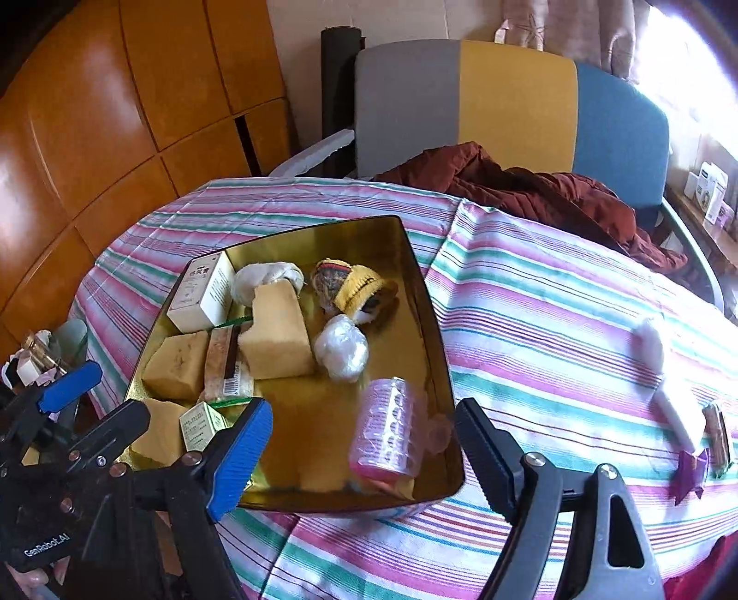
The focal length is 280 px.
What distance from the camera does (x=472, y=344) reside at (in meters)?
0.243

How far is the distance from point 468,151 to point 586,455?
0.559 metres

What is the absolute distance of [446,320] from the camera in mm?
278

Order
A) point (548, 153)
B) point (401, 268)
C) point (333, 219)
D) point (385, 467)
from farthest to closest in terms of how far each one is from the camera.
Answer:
point (548, 153)
point (333, 219)
point (401, 268)
point (385, 467)

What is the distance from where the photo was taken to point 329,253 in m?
0.333

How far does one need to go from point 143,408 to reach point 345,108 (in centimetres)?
117.3

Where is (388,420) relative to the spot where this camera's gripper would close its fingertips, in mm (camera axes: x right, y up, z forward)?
(15, -24, 40)

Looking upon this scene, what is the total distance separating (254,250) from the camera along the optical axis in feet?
1.059

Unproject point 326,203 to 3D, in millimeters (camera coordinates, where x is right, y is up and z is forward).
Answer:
(-61, 203, 452)

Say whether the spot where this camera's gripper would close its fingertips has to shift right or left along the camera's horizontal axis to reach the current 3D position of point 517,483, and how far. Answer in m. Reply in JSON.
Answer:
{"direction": "right", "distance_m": 0.043}

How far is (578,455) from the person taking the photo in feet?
0.535

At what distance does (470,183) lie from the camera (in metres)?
0.490

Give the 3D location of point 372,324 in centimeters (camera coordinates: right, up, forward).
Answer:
(0.9, -0.2, 27.4)

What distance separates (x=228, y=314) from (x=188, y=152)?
912 mm

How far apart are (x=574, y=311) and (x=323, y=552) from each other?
1.094 ft

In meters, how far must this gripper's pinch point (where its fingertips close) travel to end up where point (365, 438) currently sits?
0.049

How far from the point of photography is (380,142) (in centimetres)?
86.1

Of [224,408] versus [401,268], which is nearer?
[224,408]

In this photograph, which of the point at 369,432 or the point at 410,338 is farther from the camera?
the point at 410,338

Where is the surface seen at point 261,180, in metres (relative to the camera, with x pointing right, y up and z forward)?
(-0.245, 0.343, 0.597)

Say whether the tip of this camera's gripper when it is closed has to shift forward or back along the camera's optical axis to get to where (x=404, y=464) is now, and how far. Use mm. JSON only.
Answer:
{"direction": "forward", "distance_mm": 24}

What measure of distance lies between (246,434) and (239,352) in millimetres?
170

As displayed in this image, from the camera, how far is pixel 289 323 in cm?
22.6

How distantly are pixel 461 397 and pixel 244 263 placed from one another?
291mm

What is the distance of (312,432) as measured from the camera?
0.700 ft

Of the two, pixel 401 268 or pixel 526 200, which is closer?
pixel 401 268

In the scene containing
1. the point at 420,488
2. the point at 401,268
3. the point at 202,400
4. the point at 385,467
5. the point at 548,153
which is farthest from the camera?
the point at 548,153
